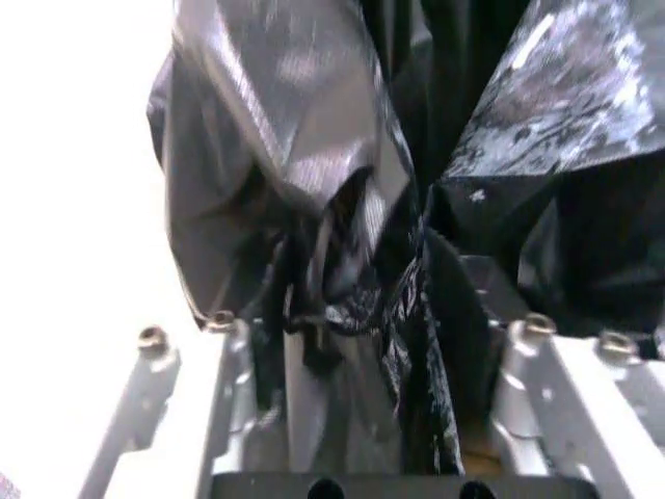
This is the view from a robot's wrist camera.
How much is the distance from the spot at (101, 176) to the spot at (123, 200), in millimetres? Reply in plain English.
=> In the real scene, the spot at (101, 176) and the spot at (123, 200) are separated by 19 mm, point to point.
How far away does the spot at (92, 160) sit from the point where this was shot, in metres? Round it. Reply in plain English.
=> The spot at (92, 160) has a depth from the camera of 0.24 m.
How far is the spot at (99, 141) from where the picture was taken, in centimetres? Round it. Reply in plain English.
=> From the lens, the spot at (99, 141) is about 23 cm away.
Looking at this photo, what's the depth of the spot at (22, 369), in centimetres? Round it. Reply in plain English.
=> The distance from the camera to the spot at (22, 369) is 35 cm.
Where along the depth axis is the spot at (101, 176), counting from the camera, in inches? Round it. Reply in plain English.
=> Looking through the camera, the spot at (101, 176) is about 10 in away.
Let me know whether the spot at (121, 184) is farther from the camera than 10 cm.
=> yep
